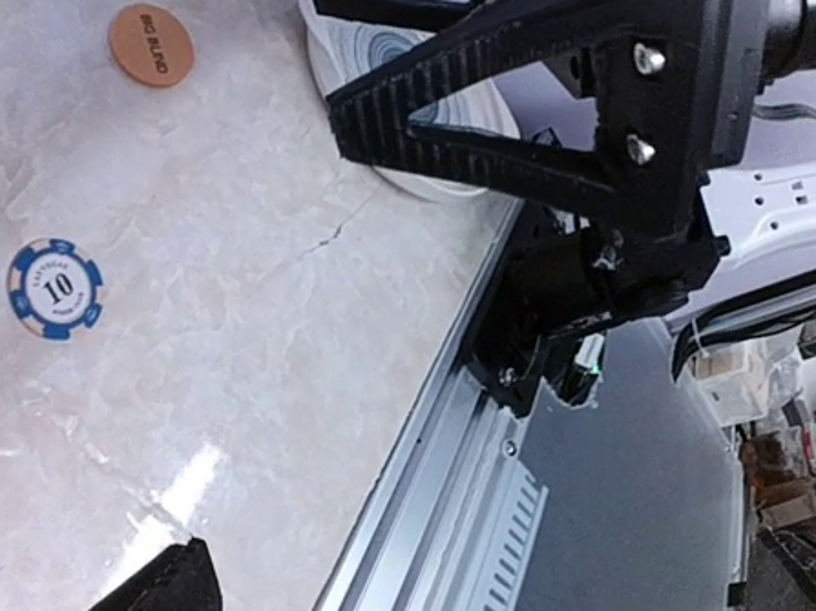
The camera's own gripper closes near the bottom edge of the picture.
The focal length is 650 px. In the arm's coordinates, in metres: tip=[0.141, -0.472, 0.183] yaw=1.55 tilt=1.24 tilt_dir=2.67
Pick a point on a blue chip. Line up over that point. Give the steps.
Blue chip: pixel (53, 279)
Going straight down, the gripper lands at: (100, 574)
Offset right in the picture ~ -0.043 m
Offset up in the picture ~ 0.103 m
Picture right, in the arm's axes = (cos(yaw), sin(yaw)) = (cos(1.55), sin(1.55)) = (0.021, 1.000)
Picture up, in the arm's axes = (-sin(yaw), cos(yaw)) = (-1.000, 0.021)
Move = offset right * picture right + offset up * picture up = -0.043 * (0.021, 1.000) + 0.103 * (-1.000, 0.021) = (-0.104, -0.041) m
Target = tip + move = (0.141, -0.472) + (-0.104, -0.041) = (0.037, -0.513) m
Length of the move = sqrt((-0.104)**2 + (-0.041)**2) = 0.112 m
Already lined up (within 0.02 m)? 0.112 >= 0.02, so no
